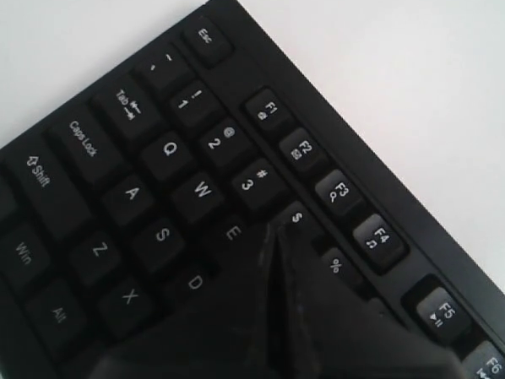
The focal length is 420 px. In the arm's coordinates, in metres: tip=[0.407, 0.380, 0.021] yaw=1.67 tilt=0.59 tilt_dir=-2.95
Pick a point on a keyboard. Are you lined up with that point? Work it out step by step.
Keyboard: pixel (205, 138)
Where the gripper would land: (276, 273)
Gap right in the picture: about -0.025 m
Gap up in the picture: about 0.045 m
Picture right, in the arm's axes = (cos(yaw), sin(yaw)) = (cos(1.67), sin(1.67)) = (-0.099, 0.995)
Picture up, in the arm's axes = (-sin(yaw), cos(yaw)) = (-0.995, -0.099)
Move = gap right * picture right + gap up * picture up = -0.025 * (-0.099, 0.995) + 0.045 * (-0.995, -0.099) = (-0.042, -0.029) m
New position = tip + move = (0.407, 0.380) + (-0.042, -0.029) = (0.365, 0.351) m
Distance to move = sqrt((-0.042)^2 + (-0.029)^2) = 0.051 m
Lined up (within 0.02 m)? 0.051 >= 0.02, so no
